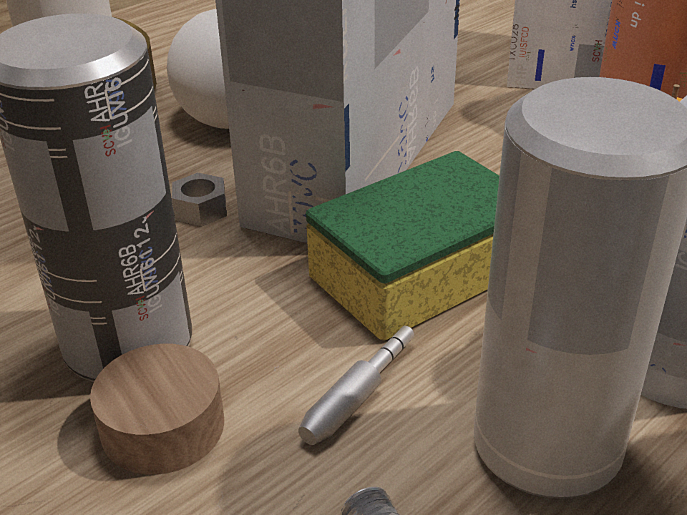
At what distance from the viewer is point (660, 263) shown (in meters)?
0.24

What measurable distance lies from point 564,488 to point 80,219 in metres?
0.18

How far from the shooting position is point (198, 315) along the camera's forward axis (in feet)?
1.25

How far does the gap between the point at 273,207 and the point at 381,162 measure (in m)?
0.06

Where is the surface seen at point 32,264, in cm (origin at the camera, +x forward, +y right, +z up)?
(41.2, -14.5, -0.3)

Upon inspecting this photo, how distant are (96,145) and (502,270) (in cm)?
13.4

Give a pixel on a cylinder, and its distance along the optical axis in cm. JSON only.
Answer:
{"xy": [158, 408], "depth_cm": 30.8}

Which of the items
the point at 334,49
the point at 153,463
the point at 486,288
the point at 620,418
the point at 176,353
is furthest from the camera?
the point at 486,288

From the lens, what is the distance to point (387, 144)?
0.43m

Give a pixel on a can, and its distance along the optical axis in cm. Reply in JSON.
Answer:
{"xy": [93, 185], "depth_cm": 28.9}

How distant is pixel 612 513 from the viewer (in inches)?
11.61

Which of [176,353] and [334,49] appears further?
[334,49]

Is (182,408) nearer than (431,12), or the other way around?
(182,408)

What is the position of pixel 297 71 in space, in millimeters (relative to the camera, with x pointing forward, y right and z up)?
(368, -19, 78)

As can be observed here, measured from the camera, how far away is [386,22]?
1.289ft

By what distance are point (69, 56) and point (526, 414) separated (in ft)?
0.60

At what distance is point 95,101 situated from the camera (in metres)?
0.27

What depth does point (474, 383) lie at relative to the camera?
13.59 inches

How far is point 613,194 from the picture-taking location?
223 millimetres
